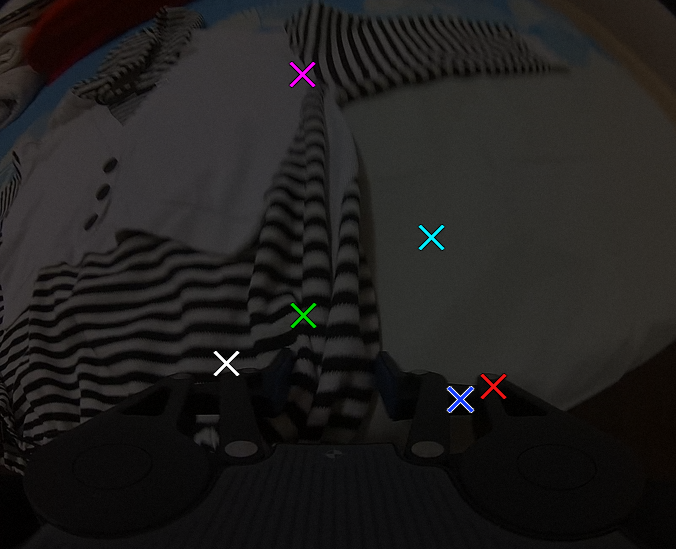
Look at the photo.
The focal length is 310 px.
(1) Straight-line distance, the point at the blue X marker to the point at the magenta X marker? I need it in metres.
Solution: about 0.350 m
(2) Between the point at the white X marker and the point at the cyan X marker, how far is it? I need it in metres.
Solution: about 0.162 m
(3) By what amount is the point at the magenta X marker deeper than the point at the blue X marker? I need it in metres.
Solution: about 0.211 m
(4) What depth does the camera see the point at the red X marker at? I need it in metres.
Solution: about 0.082 m
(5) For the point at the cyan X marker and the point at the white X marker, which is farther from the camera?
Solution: the point at the cyan X marker
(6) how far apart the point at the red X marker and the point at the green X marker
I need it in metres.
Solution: about 0.107 m
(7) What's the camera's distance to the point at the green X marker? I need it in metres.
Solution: about 0.167 m
